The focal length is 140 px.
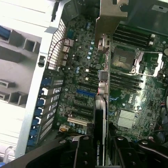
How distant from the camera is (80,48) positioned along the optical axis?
0.380m

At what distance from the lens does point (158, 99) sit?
0.368m

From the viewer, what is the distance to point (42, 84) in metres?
0.274

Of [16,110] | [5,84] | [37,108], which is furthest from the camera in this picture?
[16,110]

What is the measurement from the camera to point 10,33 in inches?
14.73

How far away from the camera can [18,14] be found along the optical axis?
1.368ft

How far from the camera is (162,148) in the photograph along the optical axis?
0.087 meters

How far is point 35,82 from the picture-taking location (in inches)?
9.49

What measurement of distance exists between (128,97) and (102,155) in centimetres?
27.2

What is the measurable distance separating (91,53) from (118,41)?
8.2 centimetres

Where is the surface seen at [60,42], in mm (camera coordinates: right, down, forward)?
(-55, -102, 342)

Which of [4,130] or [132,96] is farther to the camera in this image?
[4,130]

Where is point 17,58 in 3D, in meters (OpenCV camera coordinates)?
(-0.187, -0.073, 0.400)

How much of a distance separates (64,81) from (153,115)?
0.268 metres

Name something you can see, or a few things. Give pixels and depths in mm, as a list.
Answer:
- motherboard (129, 91): 373 mm
- gpu (100, 108): 134 mm

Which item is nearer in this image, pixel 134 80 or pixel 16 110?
pixel 134 80

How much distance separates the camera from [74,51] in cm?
38.4

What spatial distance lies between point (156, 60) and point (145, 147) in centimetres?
33.5
